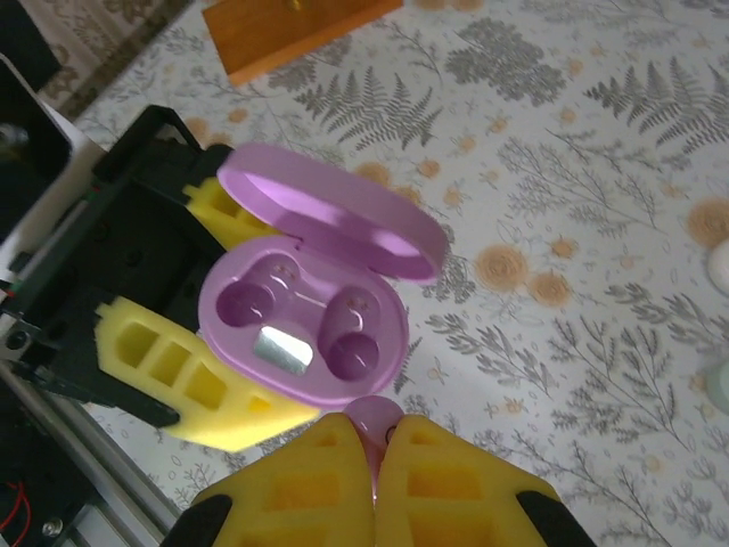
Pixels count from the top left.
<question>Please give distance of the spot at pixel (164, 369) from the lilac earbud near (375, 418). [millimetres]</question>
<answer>66</answer>
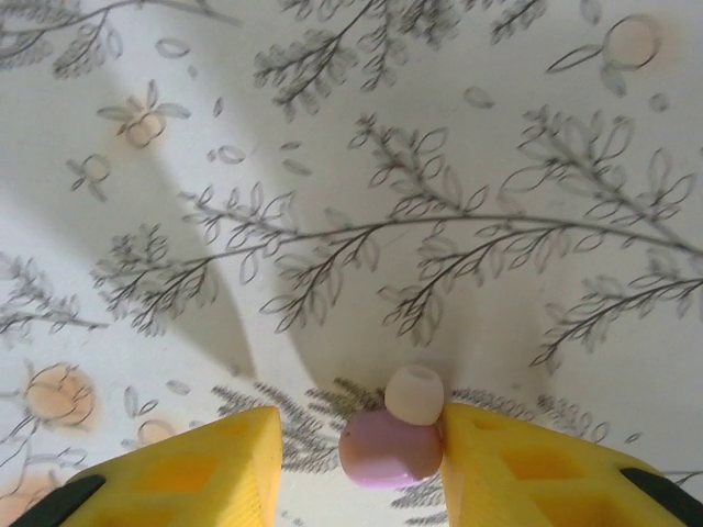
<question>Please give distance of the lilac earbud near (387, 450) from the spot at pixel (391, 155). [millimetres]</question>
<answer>60</answer>
